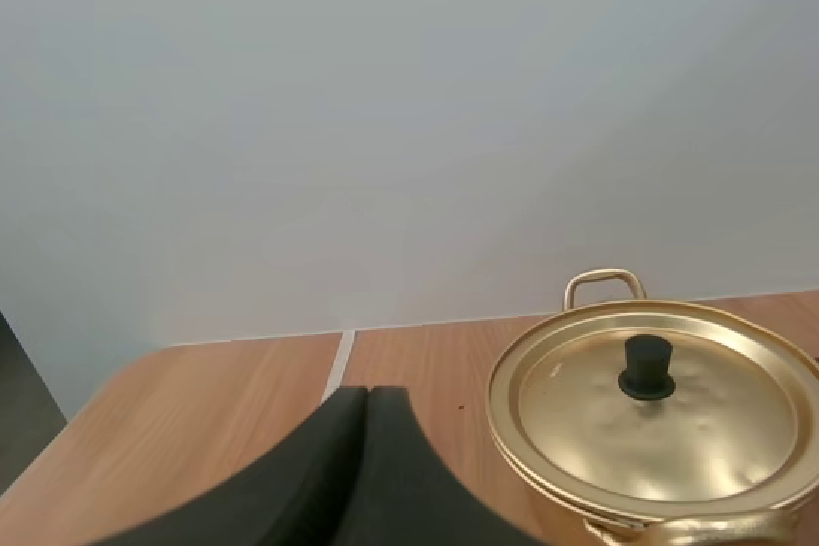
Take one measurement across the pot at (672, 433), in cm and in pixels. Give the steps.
Physical size ≈ 15.9 cm
Edge pixels: (496, 367), (803, 507)
Size in pixels = √((803 - 496)² + (507 - 367)²) = 337 px
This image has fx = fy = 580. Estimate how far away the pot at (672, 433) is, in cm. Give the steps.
Depth = focal length × physical size / size in pixels = 580 × 15.9 / 337 = 27.4 cm
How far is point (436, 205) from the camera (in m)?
0.479
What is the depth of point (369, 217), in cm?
48.8
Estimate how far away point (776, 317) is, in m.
0.464
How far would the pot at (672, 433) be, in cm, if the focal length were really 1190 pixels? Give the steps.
Depth = focal length × physical size / size in pixels = 1190 × 15.9 / 337 = 56.1 cm
